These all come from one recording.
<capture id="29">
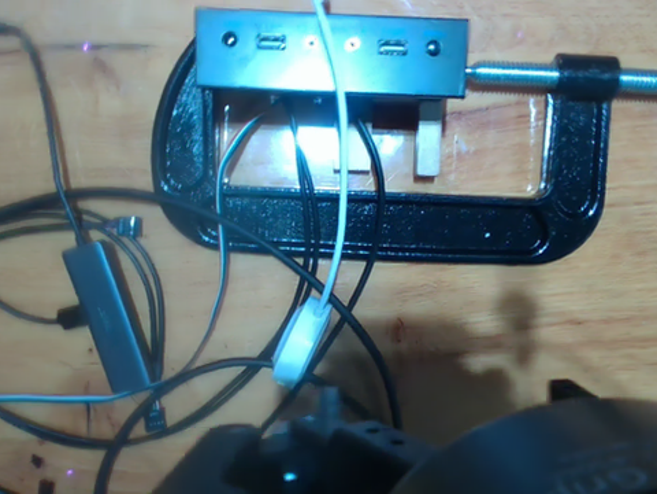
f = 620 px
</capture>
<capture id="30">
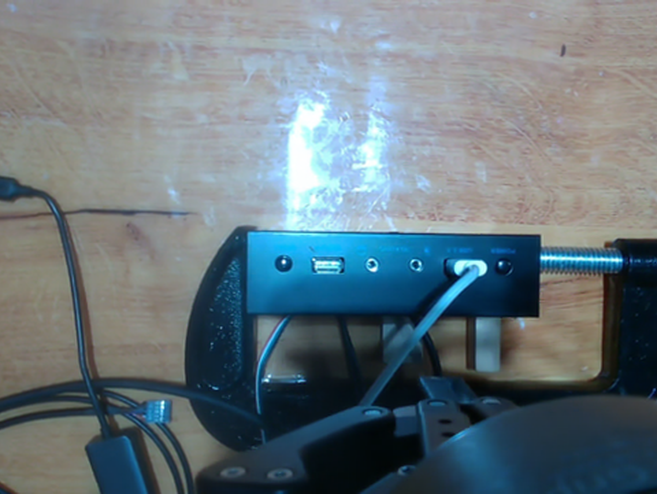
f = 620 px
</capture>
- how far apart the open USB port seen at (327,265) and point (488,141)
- About 15.1cm, straight-line.
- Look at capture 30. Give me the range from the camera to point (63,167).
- Maybe 38.4cm.
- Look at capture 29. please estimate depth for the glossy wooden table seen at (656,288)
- Close to 42.6cm.
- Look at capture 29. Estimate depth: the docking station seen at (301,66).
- The camera is 33.8cm from the docking station seen at (301,66).
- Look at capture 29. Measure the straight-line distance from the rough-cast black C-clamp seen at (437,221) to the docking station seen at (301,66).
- Roughly 14.1cm.
